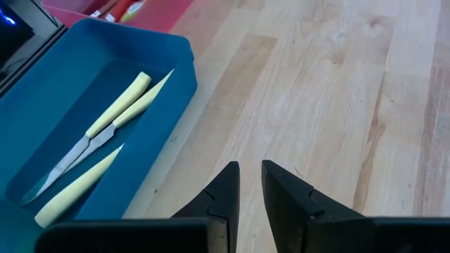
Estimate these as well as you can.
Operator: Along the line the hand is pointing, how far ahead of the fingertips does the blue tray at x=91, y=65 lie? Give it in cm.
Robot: About 25.3 cm, forward only.
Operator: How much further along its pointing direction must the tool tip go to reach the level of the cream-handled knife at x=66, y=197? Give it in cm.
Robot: 10.6 cm.
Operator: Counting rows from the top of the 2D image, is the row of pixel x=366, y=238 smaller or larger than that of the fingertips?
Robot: The row number is larger for pixel x=366, y=238.
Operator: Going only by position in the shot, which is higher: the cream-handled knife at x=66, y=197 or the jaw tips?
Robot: The jaw tips are higher in the shot.
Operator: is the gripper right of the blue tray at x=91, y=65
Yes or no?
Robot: Yes
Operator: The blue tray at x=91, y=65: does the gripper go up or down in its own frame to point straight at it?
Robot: The gripper should go up.
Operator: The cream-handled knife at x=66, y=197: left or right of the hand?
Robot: Easy: left.
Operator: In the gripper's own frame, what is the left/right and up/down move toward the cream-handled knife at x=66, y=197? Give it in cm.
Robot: Move 18.4 cm left and 9.8 cm down.
